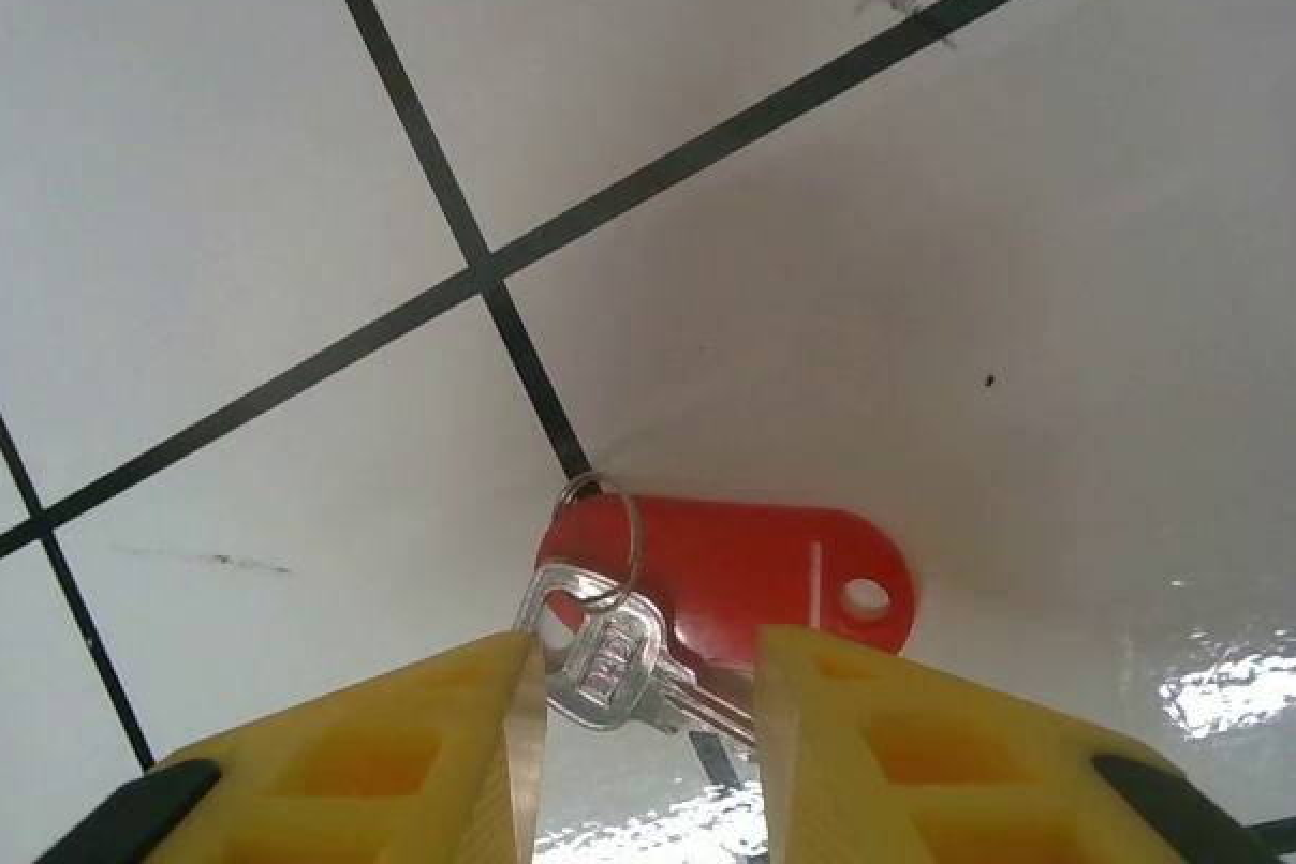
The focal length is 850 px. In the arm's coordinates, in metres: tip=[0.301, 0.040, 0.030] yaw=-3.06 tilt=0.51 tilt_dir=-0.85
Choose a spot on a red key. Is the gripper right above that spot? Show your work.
Red key: at (700, 607)
Going straight down, the gripper lands at: (689, 616)
Error right in the picture: about 0.002 m
Error up in the picture: about 0.001 m
Picture right, in the arm's axes = (cos(yaw), sin(yaw)) = (cos(-3.06), sin(-3.06)) = (-0.997, -0.082)
Picture up, in the arm's axes = (-sin(yaw), cos(yaw)) = (0.082, -0.997)
Move = error right * picture right + error up * picture up = 0.002 * (-0.997, -0.082) + 0.001 * (0.082, -0.997) = (-0.002, -0.001) m
New position = tip + move = (0.301, 0.040) + (-0.002, -0.001) = (0.299, 0.039) m
Distance to move = sqrt((-0.002)^2 + (-0.001)^2) = 0.002 m
Lined up (within 0.02 m)? 0.002 < 0.02, so yes
